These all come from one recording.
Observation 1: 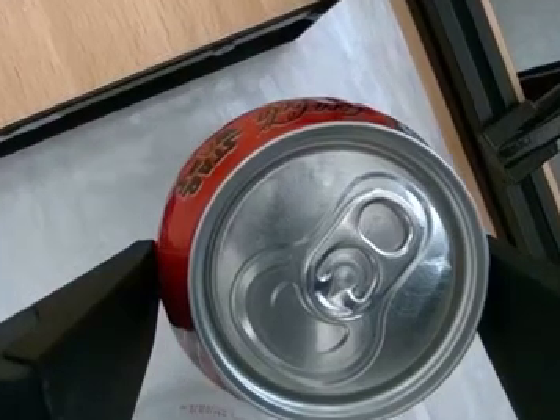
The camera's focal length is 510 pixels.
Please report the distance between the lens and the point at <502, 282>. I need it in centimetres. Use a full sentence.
The point at <502, 282> lies at roughly 9.2 centimeters from the camera.
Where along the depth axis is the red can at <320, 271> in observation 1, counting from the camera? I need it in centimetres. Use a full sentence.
Looking through the camera, the red can at <320, 271> in observation 1 is about 9.3 centimeters away.
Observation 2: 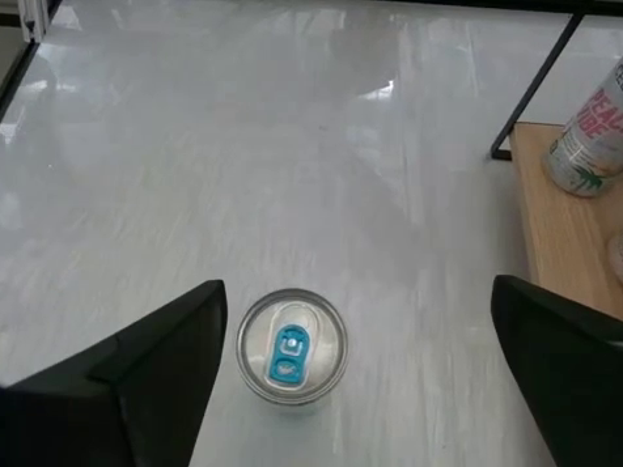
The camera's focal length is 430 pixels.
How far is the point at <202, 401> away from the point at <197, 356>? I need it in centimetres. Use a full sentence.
The distance separating the point at <202, 401> and the point at <197, 356> is roughly 1.1 centimeters.
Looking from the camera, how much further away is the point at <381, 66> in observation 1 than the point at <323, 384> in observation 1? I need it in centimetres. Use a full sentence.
The camera's distance to the point at <381, 66> in observation 1 is greater than its distance to the point at <323, 384> in observation 1 by 12.5 centimeters.
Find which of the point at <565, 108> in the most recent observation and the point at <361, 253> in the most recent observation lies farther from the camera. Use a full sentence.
Checking the point at <565, 108> in the most recent observation against the point at <361, 253> in the most recent observation, the farther from the camera turns out to be the point at <565, 108> in the most recent observation.
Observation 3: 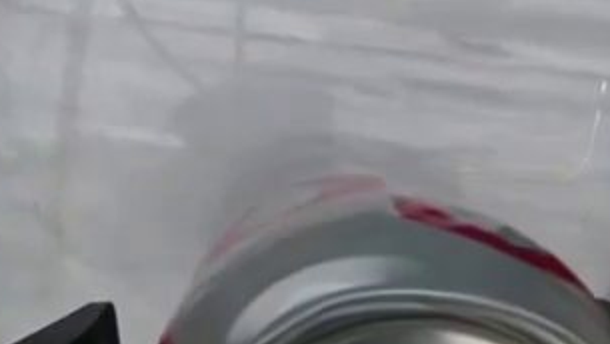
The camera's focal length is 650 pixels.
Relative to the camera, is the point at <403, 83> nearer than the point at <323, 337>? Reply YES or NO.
NO.
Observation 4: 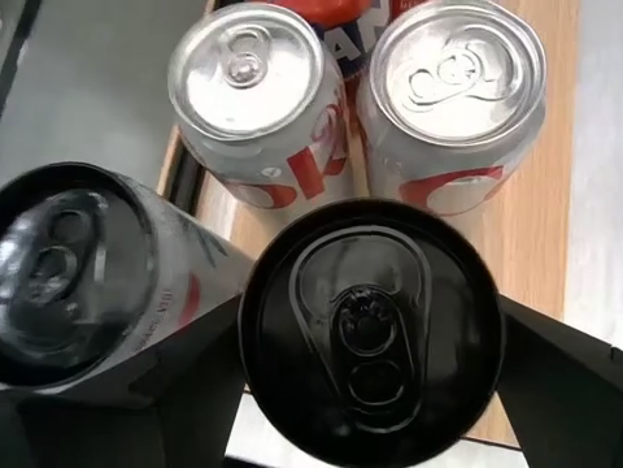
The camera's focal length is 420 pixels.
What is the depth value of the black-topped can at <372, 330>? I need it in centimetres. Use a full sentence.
The camera is separated from the black-topped can at <372, 330> by 8.7 centimeters.
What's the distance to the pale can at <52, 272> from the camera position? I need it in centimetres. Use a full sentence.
The camera is separated from the pale can at <52, 272> by 9.9 centimeters.
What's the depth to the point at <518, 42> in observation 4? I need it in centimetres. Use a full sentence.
The distance between the lens and the point at <518, 42> in observation 4 is 12.8 centimeters.
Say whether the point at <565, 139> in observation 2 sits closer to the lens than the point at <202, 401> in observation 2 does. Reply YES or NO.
NO.
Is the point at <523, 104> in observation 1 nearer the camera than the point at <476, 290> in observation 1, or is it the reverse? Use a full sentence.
Between the point at <523, 104> in observation 1 and the point at <476, 290> in observation 1, the lens is nearest to the point at <476, 290> in observation 1.
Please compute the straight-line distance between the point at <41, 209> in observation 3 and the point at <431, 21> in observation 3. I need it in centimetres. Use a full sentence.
The straight-line distance between the point at <41, 209> in observation 3 and the point at <431, 21> in observation 3 is 12.7 centimeters.
